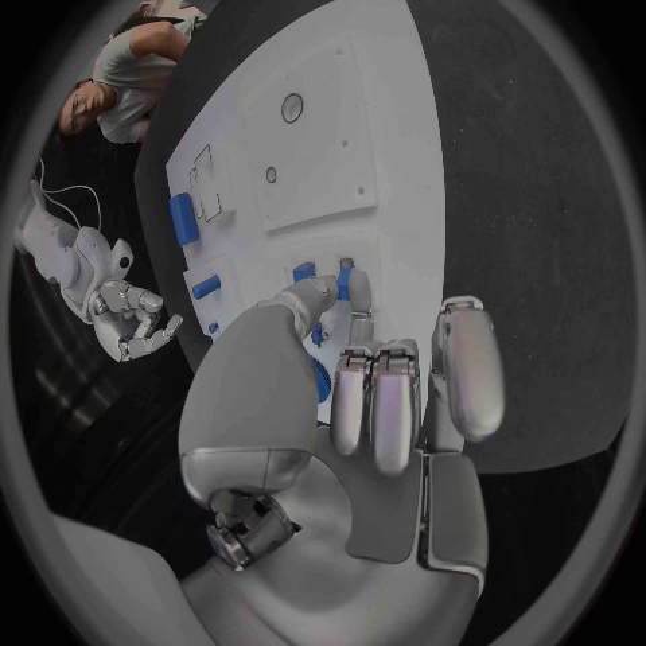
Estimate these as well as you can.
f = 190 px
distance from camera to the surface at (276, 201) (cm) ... 15
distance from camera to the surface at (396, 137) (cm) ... 10
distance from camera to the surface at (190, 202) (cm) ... 20
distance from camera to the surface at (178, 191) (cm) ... 21
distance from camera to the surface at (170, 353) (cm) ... 85
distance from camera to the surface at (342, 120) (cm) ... 10
